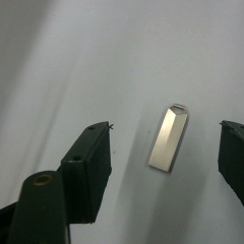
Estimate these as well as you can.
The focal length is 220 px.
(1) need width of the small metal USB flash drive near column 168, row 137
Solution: Approximately 1.3 cm.
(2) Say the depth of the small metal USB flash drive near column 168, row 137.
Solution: Close to 12.7 cm.
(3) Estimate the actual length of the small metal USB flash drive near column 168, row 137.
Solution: That's around 3.9 cm.
